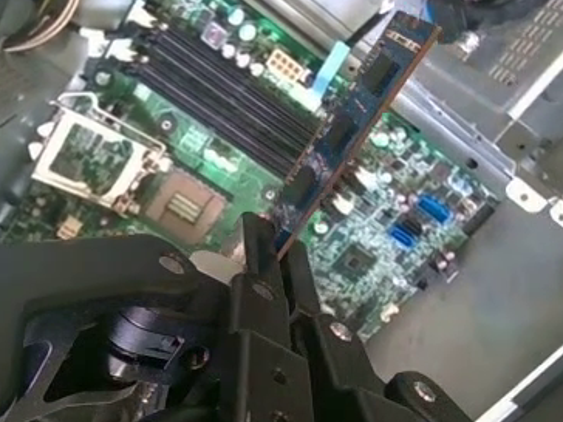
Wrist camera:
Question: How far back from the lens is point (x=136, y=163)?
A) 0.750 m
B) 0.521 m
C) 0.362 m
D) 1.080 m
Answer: C

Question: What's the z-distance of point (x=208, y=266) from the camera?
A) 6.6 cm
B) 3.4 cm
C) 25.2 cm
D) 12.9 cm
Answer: D

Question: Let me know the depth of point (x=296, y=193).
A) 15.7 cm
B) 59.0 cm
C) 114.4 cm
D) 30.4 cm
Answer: A

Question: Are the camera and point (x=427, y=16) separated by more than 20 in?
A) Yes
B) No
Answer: B

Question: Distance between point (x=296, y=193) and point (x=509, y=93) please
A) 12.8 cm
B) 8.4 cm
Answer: A

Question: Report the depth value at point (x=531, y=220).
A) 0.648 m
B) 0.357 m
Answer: B

